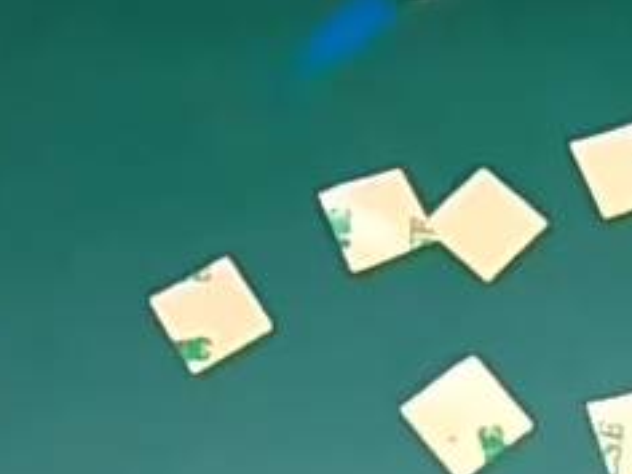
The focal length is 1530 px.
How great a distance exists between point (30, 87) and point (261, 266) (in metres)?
0.054

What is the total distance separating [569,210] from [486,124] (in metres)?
0.021

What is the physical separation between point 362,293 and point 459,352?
0.062 feet

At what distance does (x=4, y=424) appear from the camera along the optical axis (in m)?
0.247

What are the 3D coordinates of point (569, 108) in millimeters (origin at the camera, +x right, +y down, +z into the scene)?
(44, -23, 267)

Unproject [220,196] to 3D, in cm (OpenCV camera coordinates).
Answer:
(-1.6, -0.7, 26.3)

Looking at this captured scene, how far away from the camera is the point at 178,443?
0.245 metres

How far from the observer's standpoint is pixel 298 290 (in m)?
0.255

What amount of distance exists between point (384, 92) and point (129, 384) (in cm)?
6.8

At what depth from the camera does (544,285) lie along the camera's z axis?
25.4cm

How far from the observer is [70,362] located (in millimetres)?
250

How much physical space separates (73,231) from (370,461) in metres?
0.064

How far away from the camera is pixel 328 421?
24.4 cm

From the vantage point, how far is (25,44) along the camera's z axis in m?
0.276

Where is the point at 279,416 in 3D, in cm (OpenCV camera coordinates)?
(-0.6, 2.9, 24.6)

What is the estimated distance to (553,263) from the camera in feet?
0.839

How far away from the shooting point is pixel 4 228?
0.261m
